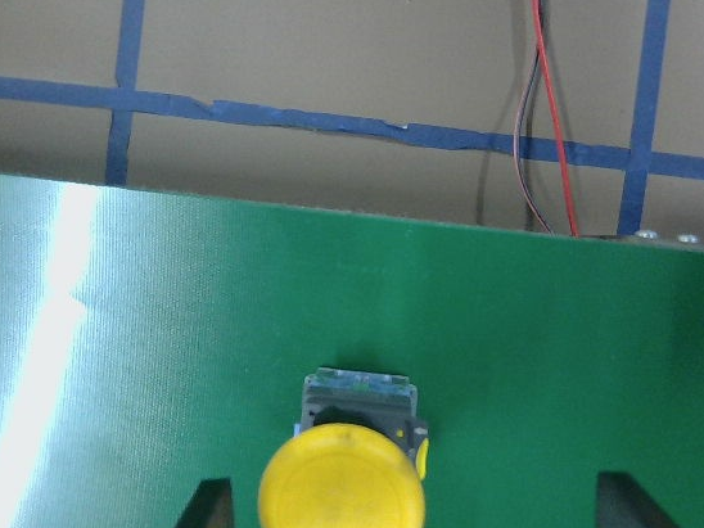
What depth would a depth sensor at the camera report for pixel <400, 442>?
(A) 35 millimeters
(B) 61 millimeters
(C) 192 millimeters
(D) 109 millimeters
C
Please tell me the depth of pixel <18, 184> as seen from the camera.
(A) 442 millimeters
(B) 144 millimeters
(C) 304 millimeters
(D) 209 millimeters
D
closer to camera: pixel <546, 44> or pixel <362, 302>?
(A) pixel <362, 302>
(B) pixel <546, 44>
A
